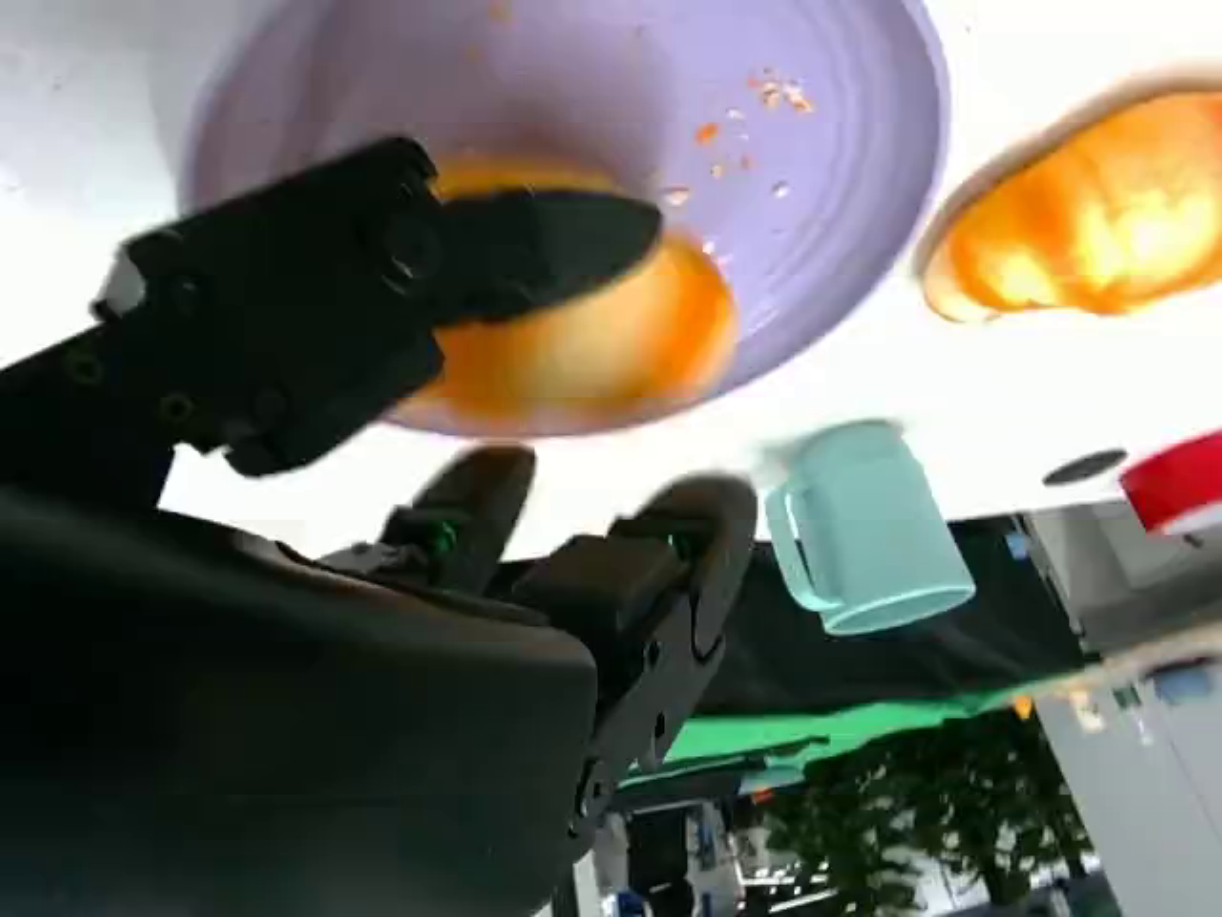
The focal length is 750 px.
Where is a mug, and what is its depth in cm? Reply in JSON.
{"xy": [867, 553], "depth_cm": 36.9}
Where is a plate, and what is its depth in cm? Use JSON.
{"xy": [783, 123], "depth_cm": 20.1}
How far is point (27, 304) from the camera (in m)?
0.211
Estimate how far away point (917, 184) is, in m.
0.208
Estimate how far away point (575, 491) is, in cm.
40.8
